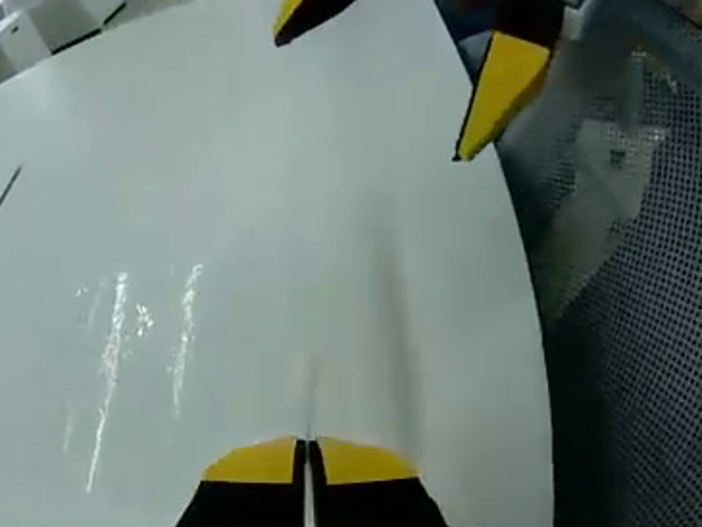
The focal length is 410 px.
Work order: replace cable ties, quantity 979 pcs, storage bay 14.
How far does the camera sit from the long white table at pixel (252, 172)? Use centimetres.
Answer:
About 32.8 centimetres
distance from the long white table at pixel (252, 172) to pixel (247, 477)? Use centimetres.
Answer:
About 28.2 centimetres
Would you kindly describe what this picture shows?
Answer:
A smooth, pale tabletop with a curved edge and bright reflections is seen from above, with yellow-and-black gripper jaws at the bottom, similar yellow-and-black tips at the top, and a dark mesh-like surface to the right.
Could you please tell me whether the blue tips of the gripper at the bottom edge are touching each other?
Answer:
The tips there are yellow and black, not blue.
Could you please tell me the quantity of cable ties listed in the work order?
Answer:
The work order lists 979 pcs of cable ties.
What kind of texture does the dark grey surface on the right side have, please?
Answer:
A mesh-like pattern of small holes.
which is nearer, pixel (454, 252) or pixel (451, 524)
Answer:
Pixel (451, 524)
